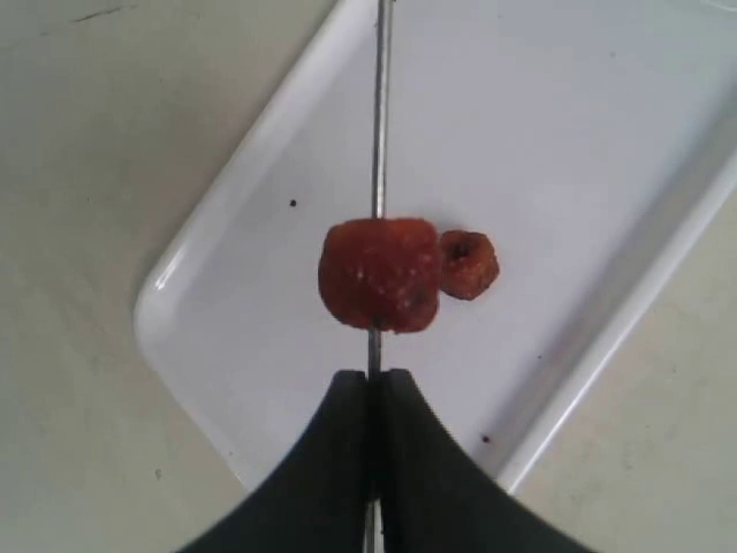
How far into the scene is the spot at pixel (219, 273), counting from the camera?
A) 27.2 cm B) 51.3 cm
A) 27.2 cm
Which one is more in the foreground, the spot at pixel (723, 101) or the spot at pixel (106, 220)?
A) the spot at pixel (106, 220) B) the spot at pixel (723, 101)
B) the spot at pixel (723, 101)
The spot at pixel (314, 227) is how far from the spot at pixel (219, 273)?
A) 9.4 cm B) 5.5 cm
B) 5.5 cm
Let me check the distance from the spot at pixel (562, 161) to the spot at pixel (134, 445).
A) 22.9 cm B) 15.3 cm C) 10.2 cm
A) 22.9 cm
